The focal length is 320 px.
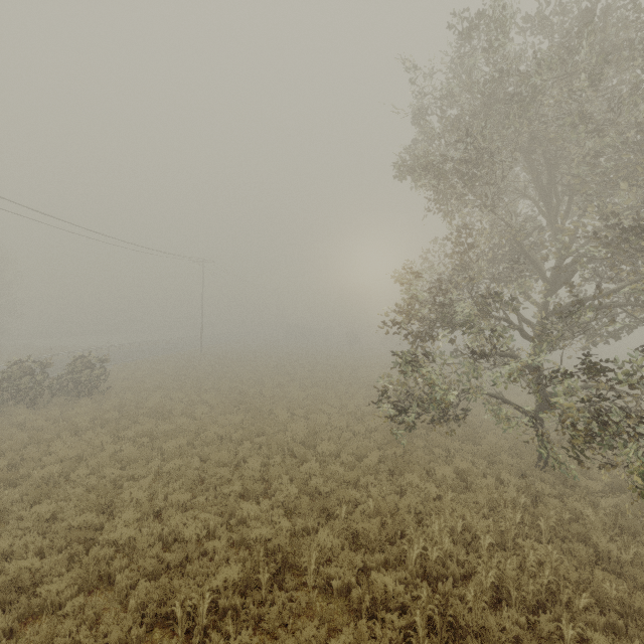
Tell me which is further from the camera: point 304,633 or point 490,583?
point 490,583

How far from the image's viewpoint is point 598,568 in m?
6.79

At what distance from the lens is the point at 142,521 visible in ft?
26.5

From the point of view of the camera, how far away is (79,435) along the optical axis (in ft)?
46.3

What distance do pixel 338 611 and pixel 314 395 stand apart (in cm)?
1456

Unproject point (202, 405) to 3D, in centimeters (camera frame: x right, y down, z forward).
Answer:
(-682, 475, 1841)

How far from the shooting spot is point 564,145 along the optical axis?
30.5 feet

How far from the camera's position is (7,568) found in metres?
6.25

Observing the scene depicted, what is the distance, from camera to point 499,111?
917cm

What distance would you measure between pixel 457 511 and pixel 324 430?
23.6ft

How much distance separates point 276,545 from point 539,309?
424 inches

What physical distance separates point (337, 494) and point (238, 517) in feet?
8.91

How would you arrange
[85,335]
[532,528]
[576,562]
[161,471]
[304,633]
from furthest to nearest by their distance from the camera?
[85,335], [161,471], [532,528], [576,562], [304,633]

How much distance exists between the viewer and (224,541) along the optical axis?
7227mm

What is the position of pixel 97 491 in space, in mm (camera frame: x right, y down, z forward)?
(-6155, 4640, 8812)

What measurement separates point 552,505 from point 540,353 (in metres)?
3.82

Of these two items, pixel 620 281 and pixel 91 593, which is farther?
pixel 620 281

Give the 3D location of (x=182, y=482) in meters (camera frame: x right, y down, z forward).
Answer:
(-4.19, 4.82, 9.68)

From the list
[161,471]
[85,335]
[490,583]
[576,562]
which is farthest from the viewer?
[85,335]

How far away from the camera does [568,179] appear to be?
9.85 m

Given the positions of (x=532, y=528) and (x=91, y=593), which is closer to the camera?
(x=91, y=593)

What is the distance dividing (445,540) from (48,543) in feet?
29.2
